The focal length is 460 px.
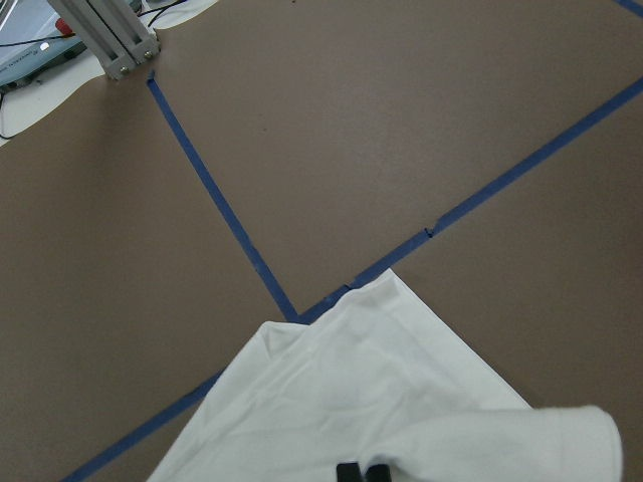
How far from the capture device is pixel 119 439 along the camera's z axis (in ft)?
1.17

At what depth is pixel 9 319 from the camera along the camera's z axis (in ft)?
1.43

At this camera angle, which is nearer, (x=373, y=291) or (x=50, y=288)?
(x=373, y=291)

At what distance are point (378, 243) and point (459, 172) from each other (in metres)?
0.09

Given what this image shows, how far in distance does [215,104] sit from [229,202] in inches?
4.91

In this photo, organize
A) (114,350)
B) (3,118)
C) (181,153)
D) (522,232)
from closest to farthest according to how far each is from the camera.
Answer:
(522,232) < (114,350) < (181,153) < (3,118)

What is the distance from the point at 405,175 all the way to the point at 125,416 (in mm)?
296

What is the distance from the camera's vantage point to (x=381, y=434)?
303 millimetres

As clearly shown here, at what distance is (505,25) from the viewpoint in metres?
0.43

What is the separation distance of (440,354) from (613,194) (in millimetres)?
173

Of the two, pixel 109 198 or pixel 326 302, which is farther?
pixel 109 198

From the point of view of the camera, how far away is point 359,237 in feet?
1.23

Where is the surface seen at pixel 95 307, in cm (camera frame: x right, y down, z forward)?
(-20.3, 6.1, 41.5)

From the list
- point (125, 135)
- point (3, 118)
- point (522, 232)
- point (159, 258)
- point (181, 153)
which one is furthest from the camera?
point (3, 118)

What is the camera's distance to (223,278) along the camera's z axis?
392 mm

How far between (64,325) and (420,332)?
0.31 metres

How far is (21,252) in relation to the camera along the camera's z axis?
0.47 m

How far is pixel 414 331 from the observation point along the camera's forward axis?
0.33m

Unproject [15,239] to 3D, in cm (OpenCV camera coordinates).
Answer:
(-31.8, 0.0, 48.0)

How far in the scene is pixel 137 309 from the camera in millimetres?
403

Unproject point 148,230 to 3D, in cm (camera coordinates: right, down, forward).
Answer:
(-16.4, -0.9, 43.7)

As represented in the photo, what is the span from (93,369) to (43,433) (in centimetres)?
6.2

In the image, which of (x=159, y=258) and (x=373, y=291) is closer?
(x=373, y=291)
